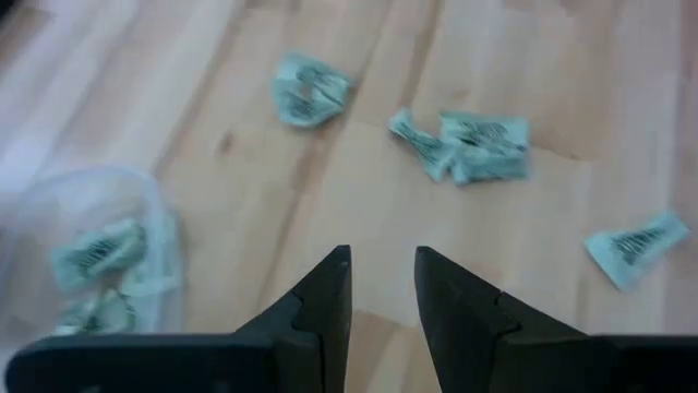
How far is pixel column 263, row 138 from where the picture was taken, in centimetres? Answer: 27 centimetres
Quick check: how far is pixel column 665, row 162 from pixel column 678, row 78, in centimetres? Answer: 7 centimetres
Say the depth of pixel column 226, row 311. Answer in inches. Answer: 9 inches
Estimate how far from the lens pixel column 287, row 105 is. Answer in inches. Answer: 10 inches
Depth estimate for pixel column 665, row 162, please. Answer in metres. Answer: 0.23 metres
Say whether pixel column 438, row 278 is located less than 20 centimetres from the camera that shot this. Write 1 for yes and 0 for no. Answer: 1
